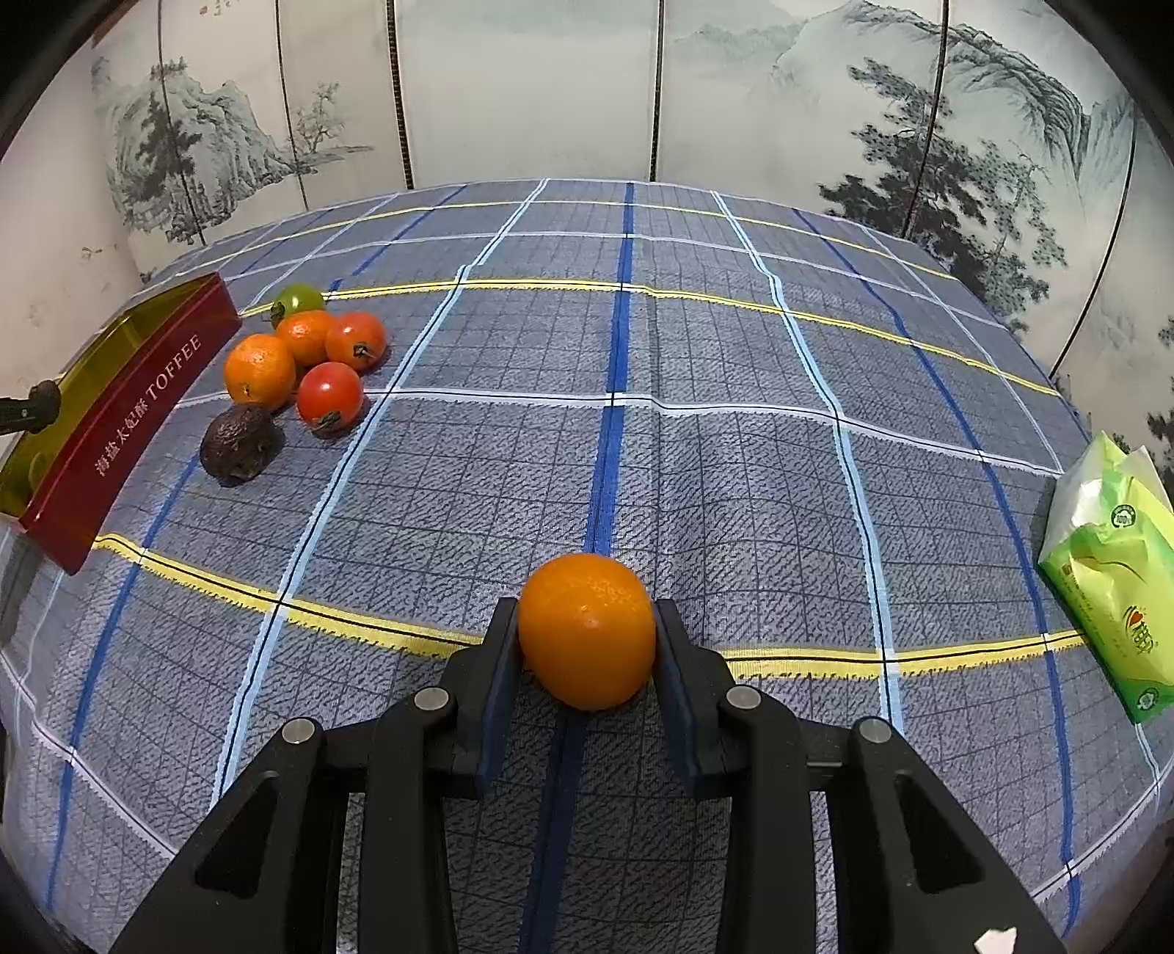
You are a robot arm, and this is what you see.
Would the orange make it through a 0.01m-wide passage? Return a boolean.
False
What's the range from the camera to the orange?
0.10m.
